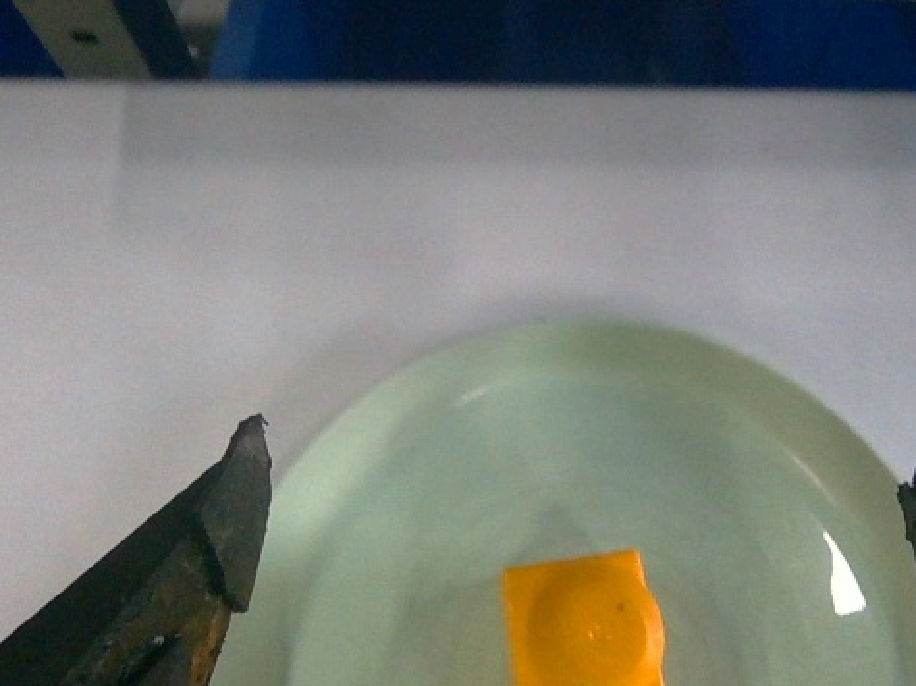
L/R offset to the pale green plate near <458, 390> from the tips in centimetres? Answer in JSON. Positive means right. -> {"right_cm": -2.3}
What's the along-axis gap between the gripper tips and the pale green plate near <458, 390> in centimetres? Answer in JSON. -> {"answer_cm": 10.0}
